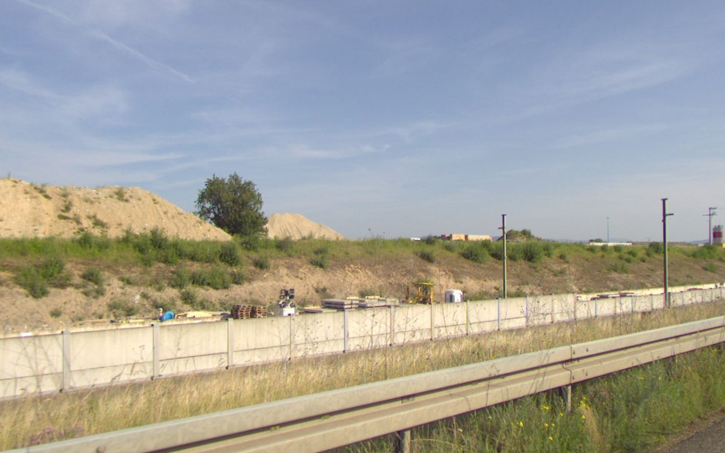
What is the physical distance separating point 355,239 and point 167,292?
1107 inches

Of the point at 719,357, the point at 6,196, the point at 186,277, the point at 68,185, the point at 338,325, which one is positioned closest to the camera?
the point at 719,357

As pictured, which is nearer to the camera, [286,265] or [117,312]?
[117,312]

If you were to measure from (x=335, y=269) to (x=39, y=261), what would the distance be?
2730 cm

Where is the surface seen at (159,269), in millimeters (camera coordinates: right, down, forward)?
(-17135, 3496, 48313)

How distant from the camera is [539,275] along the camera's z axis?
252 ft

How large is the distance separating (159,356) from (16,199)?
165 ft

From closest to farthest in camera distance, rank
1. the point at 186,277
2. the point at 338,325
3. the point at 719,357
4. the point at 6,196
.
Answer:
1. the point at 719,357
2. the point at 338,325
3. the point at 186,277
4. the point at 6,196

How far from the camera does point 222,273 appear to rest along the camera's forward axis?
5010 cm

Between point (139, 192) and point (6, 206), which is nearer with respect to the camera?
point (6, 206)

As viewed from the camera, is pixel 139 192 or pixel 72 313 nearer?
pixel 72 313

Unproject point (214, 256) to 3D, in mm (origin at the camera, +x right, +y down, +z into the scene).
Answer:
(-13605, 2686, 52993)

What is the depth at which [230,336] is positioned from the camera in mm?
18586

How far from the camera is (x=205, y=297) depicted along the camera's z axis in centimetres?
4674

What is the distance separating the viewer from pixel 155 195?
229 feet

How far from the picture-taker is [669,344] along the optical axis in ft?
20.1

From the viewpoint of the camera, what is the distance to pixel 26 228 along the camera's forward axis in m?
54.8

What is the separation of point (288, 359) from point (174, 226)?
50.1 metres

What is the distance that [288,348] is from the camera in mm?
20115

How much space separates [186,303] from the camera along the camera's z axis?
45345 mm

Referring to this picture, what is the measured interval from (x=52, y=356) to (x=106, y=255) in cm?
3471

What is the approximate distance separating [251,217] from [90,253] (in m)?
32.0

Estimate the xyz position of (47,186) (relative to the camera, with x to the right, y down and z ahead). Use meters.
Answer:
(-34.38, -4.22, 62.52)
